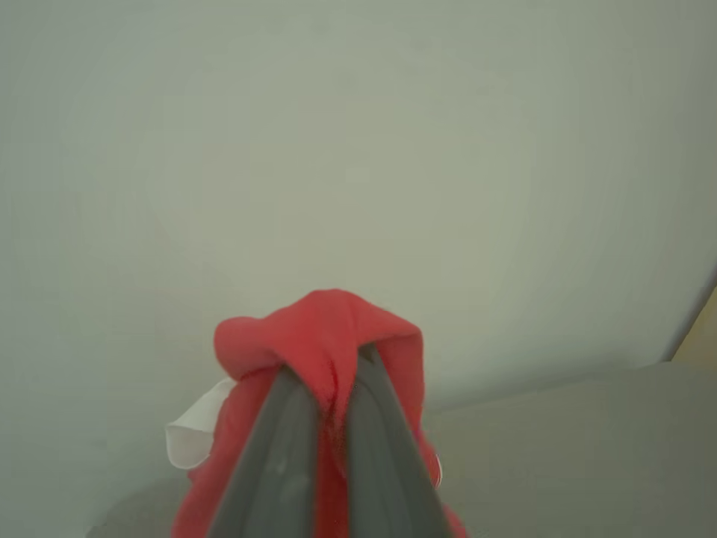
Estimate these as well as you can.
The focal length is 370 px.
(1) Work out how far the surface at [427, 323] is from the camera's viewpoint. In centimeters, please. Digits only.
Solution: 49.5
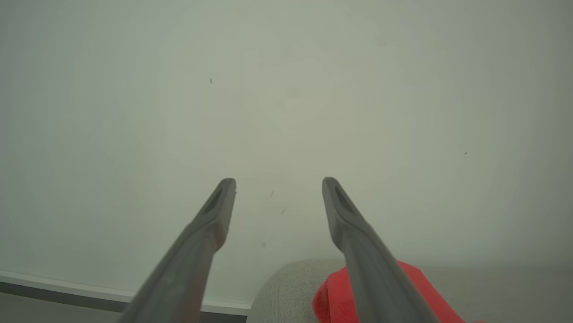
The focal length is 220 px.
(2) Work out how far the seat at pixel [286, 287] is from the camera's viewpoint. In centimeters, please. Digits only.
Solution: 29.5
